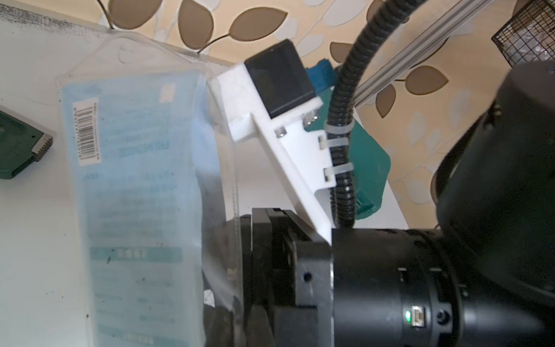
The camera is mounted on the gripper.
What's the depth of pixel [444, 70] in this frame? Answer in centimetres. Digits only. 72.6
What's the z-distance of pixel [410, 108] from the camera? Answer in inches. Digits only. 30.9
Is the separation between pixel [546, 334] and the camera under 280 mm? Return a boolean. true
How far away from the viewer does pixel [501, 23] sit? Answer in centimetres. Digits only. 64.6
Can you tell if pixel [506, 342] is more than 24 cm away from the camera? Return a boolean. false
